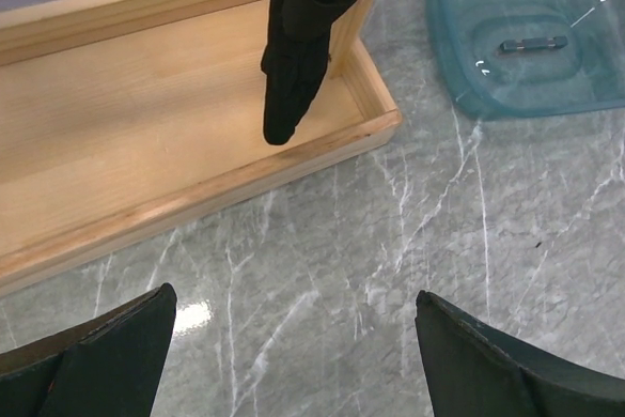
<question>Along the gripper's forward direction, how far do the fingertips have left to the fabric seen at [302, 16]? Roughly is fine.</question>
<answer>0.12m along the approach axis.</answer>
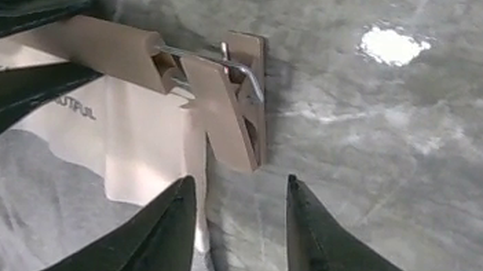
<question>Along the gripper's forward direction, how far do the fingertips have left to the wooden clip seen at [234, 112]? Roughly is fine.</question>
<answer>0.05m along the approach axis.</answer>
